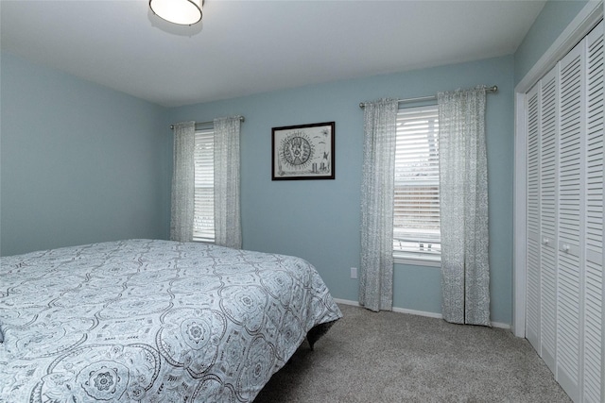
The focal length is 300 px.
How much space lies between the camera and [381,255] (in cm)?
310

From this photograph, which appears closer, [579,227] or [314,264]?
[579,227]

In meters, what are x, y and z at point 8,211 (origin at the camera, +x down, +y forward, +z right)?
(0.10, 2.71, -2.70)

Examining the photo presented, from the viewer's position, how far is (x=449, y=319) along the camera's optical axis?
9.22 ft

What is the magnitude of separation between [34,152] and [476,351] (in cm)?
432

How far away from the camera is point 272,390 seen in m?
1.79

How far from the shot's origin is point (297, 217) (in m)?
3.58

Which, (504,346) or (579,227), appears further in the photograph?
(504,346)

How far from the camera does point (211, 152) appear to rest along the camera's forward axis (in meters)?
4.06

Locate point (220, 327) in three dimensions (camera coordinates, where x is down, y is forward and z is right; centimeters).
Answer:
(51, 119, -33)

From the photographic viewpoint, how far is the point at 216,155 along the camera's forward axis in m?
3.90

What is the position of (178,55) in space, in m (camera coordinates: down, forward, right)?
(-1.37, 2.77, -1.17)

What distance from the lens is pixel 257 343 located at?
4.55ft

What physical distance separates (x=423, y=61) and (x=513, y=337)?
2624mm

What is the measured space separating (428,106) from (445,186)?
32.9 inches

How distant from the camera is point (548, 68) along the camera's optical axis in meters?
2.04

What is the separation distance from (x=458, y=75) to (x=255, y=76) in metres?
2.07

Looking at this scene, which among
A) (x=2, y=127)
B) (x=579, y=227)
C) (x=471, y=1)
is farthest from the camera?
(x=2, y=127)

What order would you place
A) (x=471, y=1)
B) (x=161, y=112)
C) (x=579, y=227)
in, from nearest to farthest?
(x=579, y=227) < (x=471, y=1) < (x=161, y=112)

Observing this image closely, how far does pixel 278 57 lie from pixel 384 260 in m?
2.29

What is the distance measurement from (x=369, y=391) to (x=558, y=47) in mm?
2375

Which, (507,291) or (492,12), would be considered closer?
(492,12)

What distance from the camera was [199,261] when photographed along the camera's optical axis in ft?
6.58
